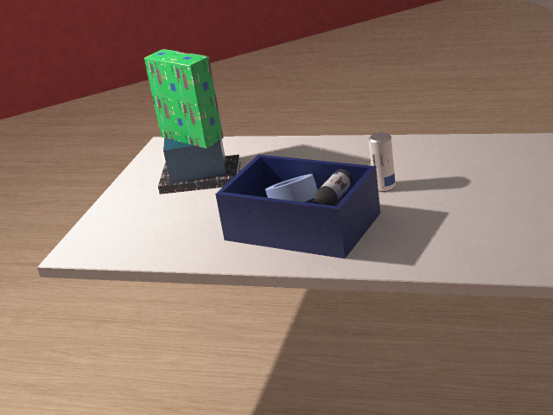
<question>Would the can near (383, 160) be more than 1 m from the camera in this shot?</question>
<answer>yes</answer>
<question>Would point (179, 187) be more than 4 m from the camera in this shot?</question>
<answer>no</answer>
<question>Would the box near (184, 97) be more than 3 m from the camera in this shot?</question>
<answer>no</answer>
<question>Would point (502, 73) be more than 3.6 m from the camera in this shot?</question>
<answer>yes</answer>
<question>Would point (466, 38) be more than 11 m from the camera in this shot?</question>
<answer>no</answer>
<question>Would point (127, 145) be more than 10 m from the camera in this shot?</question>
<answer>no</answer>
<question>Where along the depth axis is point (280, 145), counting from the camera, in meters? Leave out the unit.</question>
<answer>2.51</answer>
